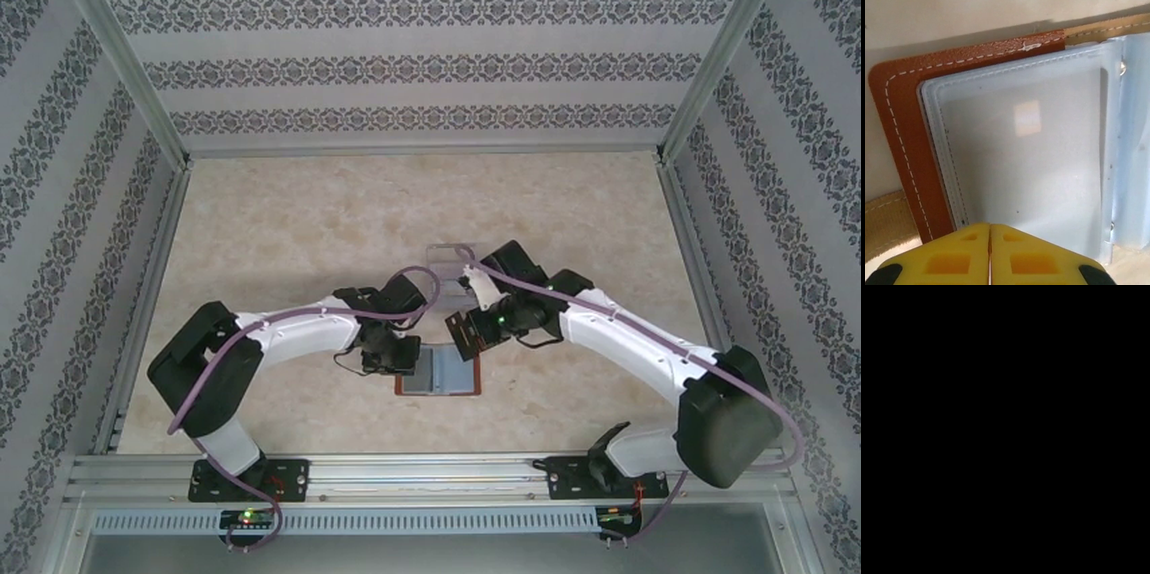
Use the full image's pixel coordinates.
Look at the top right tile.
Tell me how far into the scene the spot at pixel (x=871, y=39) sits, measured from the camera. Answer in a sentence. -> The depth of the spot at pixel (x=871, y=39) is 68 millimetres.
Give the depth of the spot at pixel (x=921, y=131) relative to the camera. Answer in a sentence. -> The depth at the spot at pixel (x=921, y=131) is 78 millimetres.
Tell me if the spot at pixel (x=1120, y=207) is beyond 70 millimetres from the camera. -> yes
